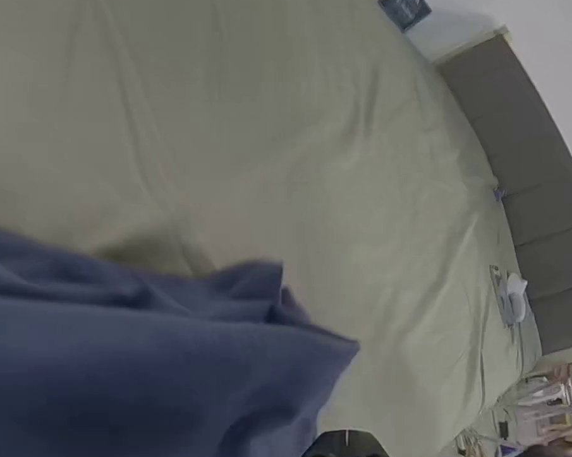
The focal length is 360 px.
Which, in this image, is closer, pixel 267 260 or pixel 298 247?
pixel 267 260

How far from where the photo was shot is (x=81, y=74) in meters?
0.167

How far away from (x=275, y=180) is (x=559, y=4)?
1542 millimetres

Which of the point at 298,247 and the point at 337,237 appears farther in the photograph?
the point at 337,237

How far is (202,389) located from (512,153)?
113.7 cm

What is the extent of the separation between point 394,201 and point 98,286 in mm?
341

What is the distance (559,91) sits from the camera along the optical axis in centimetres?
142.3

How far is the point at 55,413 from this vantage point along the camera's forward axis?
0.109m

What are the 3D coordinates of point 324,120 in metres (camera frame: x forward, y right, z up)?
(0.348, 0.035, 0.108)

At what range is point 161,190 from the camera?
0.184 meters

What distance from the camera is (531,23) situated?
1.079 meters

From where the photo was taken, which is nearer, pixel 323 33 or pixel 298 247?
pixel 298 247

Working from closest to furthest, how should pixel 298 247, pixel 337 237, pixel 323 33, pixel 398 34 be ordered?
pixel 298 247 < pixel 337 237 < pixel 323 33 < pixel 398 34

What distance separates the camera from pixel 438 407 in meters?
0.316

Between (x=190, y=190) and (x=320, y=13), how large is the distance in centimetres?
41.1

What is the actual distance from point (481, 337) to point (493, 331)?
0.101 meters

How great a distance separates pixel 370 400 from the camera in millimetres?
244

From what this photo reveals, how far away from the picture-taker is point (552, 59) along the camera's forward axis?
1244 mm

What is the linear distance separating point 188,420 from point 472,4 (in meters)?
1.470

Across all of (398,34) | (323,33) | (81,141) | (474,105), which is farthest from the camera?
(474,105)

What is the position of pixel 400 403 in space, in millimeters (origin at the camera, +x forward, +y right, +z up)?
(271, 96, -150)

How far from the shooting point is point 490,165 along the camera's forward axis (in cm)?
99.8

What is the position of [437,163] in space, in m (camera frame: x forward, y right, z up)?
(0.620, 0.274, 0.127)
